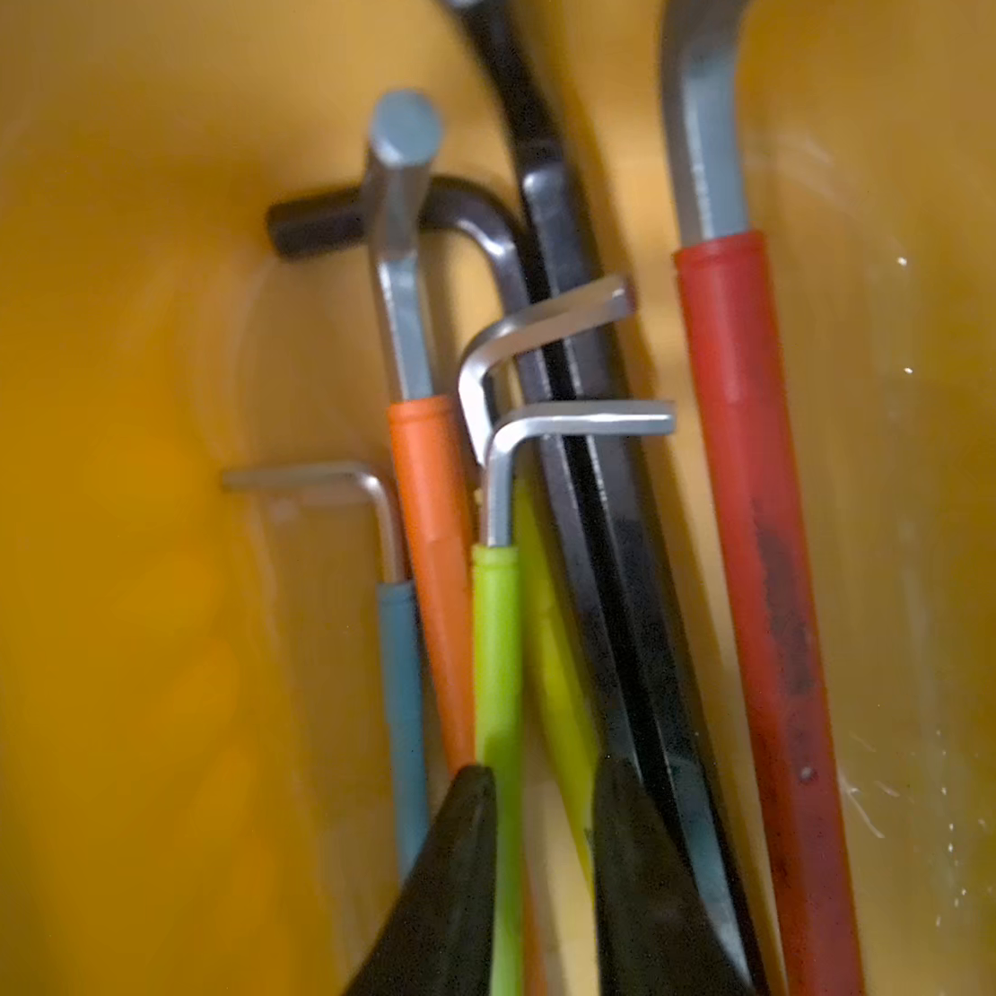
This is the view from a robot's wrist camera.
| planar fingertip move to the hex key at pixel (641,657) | right: 1.8 centimetres / up: 1.6 centimetres |
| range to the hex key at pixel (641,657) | 9.8 centimetres |
